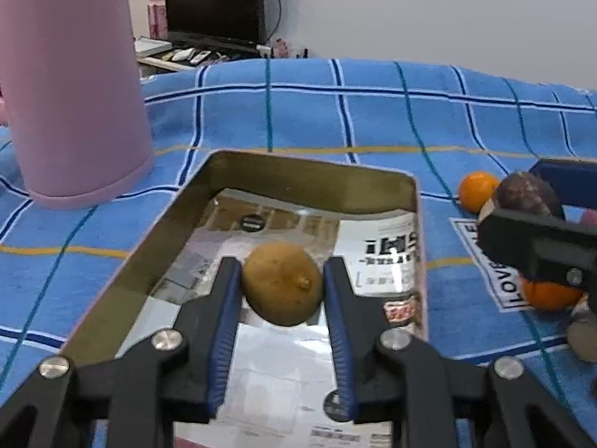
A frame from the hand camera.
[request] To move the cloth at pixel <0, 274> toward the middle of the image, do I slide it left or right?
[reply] right
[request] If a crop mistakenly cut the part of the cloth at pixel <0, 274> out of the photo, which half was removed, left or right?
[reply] left
